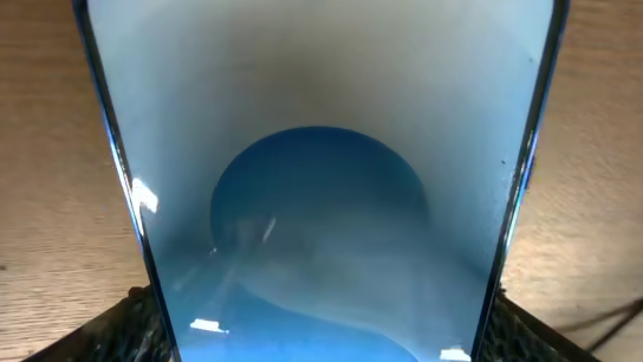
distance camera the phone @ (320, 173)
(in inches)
About 3.0 inches.
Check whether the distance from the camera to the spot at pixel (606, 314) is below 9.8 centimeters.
No.
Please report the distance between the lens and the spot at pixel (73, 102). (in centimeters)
About 18.4 centimeters.
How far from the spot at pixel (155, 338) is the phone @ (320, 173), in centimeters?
About 5.4 centimeters.
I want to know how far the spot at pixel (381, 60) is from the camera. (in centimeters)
About 6.5 centimeters.
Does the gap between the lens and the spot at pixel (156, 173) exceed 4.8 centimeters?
Yes.
